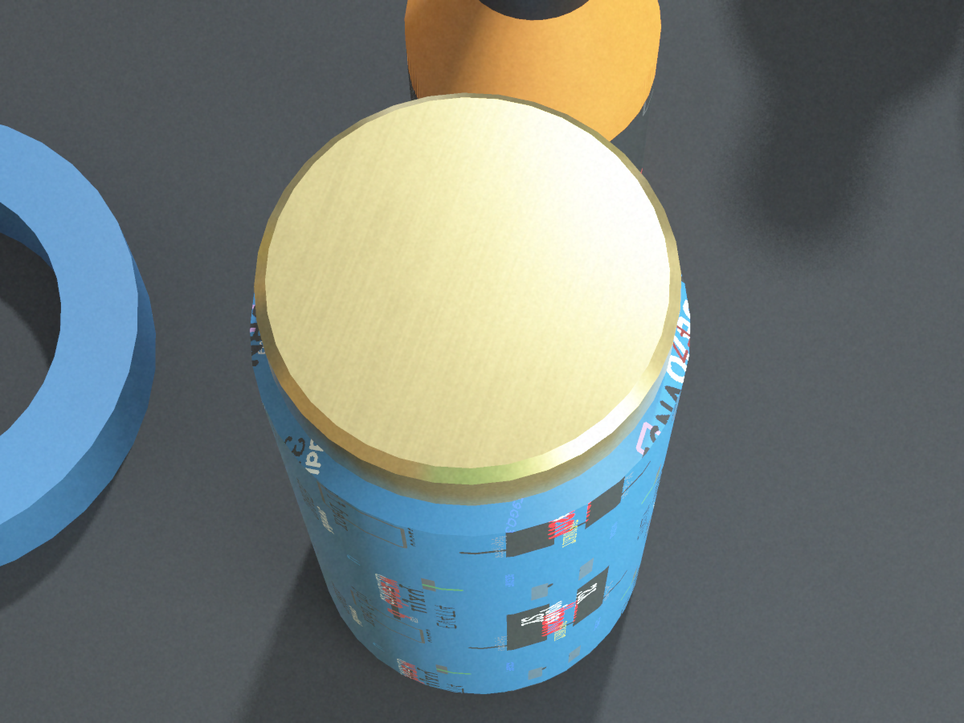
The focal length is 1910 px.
For a two-finger grasp, how wide is the jar at (472, 381)?
=> It measures about 0.072 m.
Give the depth of the jar at (472, 381) relative to the camera.
=> Roughly 0.298 m from the viewpoint.
